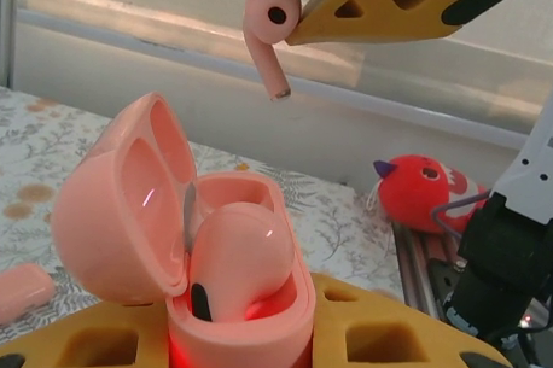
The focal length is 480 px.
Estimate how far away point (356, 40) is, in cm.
11.8
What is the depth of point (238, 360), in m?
0.061
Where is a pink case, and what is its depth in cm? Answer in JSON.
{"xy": [6, 295], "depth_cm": 37.2}
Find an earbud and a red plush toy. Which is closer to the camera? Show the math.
Earbud: pixel (242, 258), depth ≈ 6.5 cm
Red plush toy: pixel (417, 185), depth ≈ 60.7 cm
Compare the depths: 6.5 < 60.7
Closer to the camera: earbud
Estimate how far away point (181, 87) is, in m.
0.850
